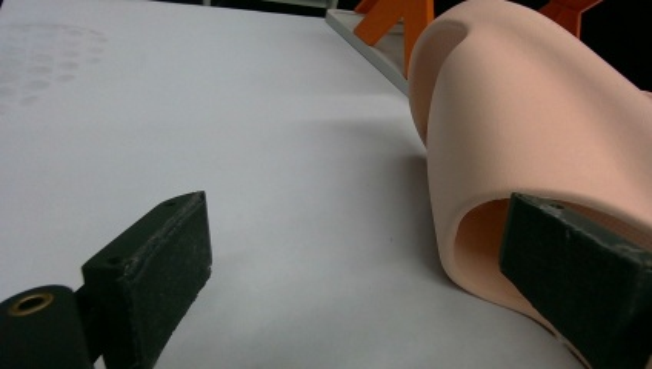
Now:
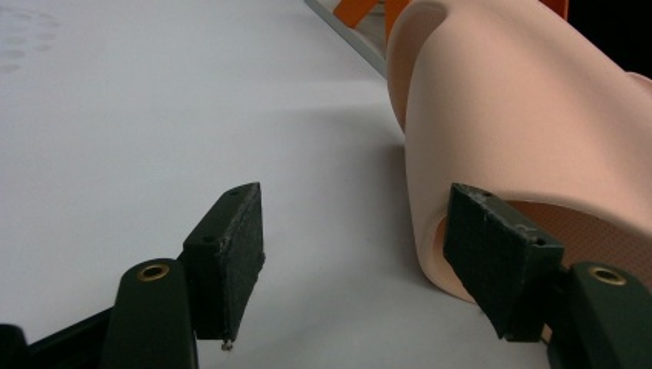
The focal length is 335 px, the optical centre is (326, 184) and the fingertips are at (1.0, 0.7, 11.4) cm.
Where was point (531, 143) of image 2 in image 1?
[545, 149]
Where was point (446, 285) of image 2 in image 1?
[468, 284]
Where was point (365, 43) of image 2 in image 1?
[383, 60]
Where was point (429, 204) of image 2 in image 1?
[450, 205]
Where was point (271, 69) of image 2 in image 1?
[295, 84]
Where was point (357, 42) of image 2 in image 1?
[376, 59]
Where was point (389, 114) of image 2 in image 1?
[408, 126]
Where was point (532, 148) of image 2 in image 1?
[546, 154]
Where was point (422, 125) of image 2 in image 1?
[443, 133]
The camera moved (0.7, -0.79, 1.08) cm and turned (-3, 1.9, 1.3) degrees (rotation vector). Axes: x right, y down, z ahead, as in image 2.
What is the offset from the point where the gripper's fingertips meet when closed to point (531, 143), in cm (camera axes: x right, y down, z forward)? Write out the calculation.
Match in image 1: (545, 149)
Lens distortion: small
Corrected for the turn = (545, 149) rotated by (3, -1.9, -1.3) degrees = (530, 127)
Disparity in y = 127 - 143 = -16 px
Pixels from centre = 127 - 184 = -57 px
Depth = (focal length * move down - pixels from centre * move ahead) / disparity = (335 * (-0.79) - (-57) * 1.08) / (-16) = (-264.65 - (-61.56)) / (-16) = -203.09 / (-16) = 12.7 cm
Right of the camera = (x - centre x) * depth / focal length = (531 - 326) * 12.7 / 335 = 7.8 cm
Down from the camera = (y - centre y) * depth / focal length = (143 - 184) * 12.7 / 335 = -1.6 cm
From the fingertips = (right, down, depth) - fingertips = (7.8, -1.6, 12.7) - (1.0, 0.7, 11.4) = (6.8, -2.3, 1.3) cm
Would closing now pinch that exact spot? no
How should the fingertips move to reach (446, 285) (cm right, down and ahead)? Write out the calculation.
Match in image 1: (468, 284)
Lens distortion: small
Corrected for the turn = (468, 284) rotated by (3, -1.9, -1.3) degrees = (455, 261)
Disparity in y = 261 - 285 = -24 px
Pixels from centre = 261 - 184 = 77 px
Depth = (focal length * move down - pixels from centre * move ahead) / disparity = (335 * (-0.79) - 77 * 1.08) / (-24) = (-264.65 - 83.16) / (-24) = -347.81 / (-24) = 14.5 cm
Right of the camera = (x - centre x) * depth / focal length = (446 - 326) * 14.5 / 335 = 5.2 cm
Down from the camera = (y - centre y) * depth / focal length = (285 - 184) * 14.5 / 335 = 4.4 cm
From the fingertips = (right, down, depth) - fingertips = (5.2, 4.4, 14.5) - (1.0, 0.7, 11.4) = (4.2, 3.7, 3.1) cm
Would closing now pinch that exact spot? no
